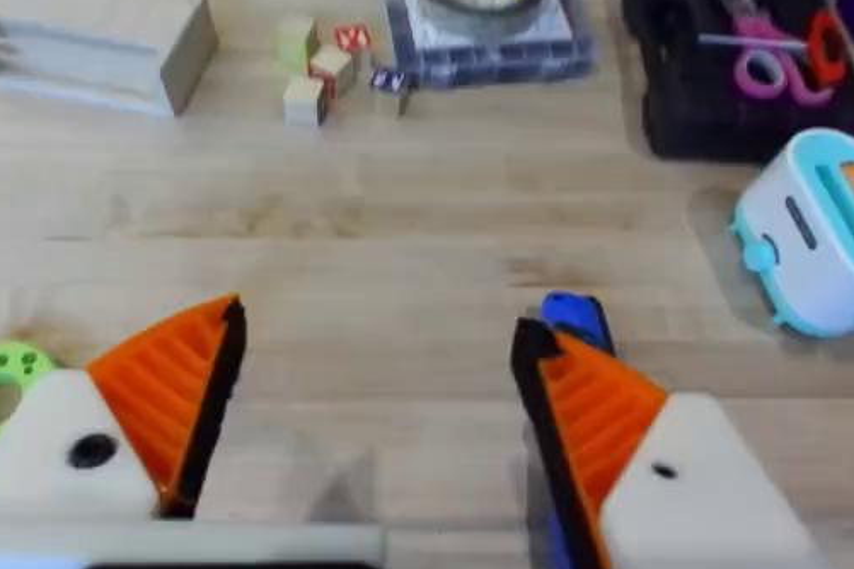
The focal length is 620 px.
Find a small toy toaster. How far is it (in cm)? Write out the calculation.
Location: (825, 229)
Edges: (820, 128), (820, 336)
Apparent span = 336 − 128 = 208 px
Actual span ≈ 14.8 cm
Distance = focal length × actual span ÷ apparent span = 620 × 14.8 ÷ 208 = 44.1 cm
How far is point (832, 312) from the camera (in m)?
0.424
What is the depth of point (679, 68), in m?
0.516
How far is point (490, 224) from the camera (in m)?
0.513
